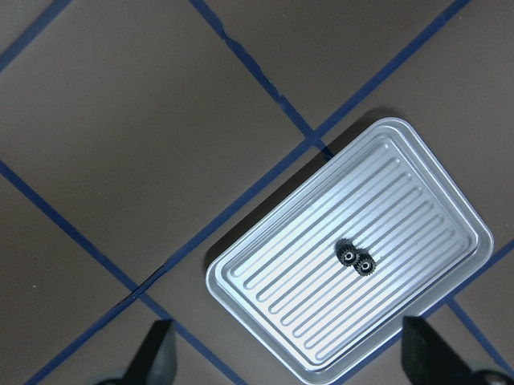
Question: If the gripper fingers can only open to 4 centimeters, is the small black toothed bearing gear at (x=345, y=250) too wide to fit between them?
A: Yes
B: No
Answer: B

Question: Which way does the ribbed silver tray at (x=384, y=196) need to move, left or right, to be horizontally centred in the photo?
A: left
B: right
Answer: A

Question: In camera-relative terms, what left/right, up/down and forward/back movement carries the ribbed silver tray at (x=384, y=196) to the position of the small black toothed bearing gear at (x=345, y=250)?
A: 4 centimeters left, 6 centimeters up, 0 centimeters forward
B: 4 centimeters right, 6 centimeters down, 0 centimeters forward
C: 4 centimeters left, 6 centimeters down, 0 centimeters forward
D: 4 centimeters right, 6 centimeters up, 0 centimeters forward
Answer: C

